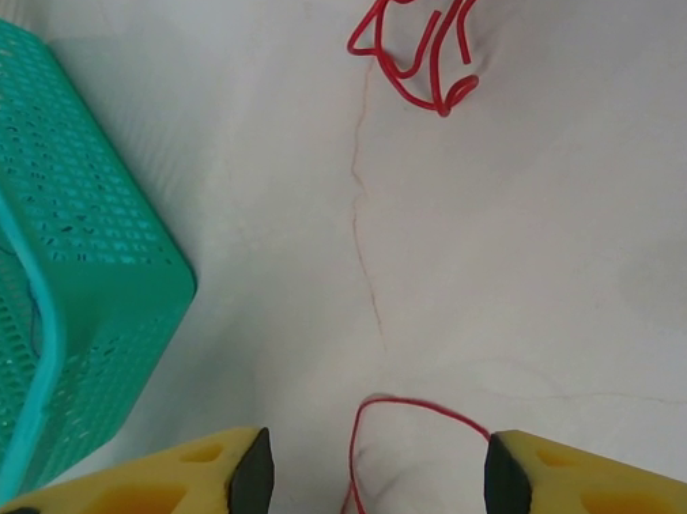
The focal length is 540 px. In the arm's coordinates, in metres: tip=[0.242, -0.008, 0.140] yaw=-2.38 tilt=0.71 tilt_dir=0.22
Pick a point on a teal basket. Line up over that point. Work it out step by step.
Teal basket: pixel (67, 286)
Spot straight below the gripper: (586, 320)
Gap right in the picture ~ -0.202 m
Gap up in the picture ~ 0.005 m
Picture right, in the arm's axes = (cos(yaw), sin(yaw)) = (cos(-2.38), sin(-2.38)) = (-0.724, -0.690)
Picture up, in the arm's axes = (-sin(yaw), cos(yaw)) = (0.690, -0.724)
Move = gap right * picture right + gap up * picture up = -0.202 * (-0.724, -0.690) + 0.005 * (0.690, -0.724) = (0.150, 0.136) m
Goal = tip + move = (0.242, -0.008) + (0.150, 0.136) = (0.392, 0.128) m
Length of the move = sqrt(0.150**2 + 0.136**2) = 0.202 m
Lined up to begin with (within 0.02 m)? 0.202 >= 0.02, so no
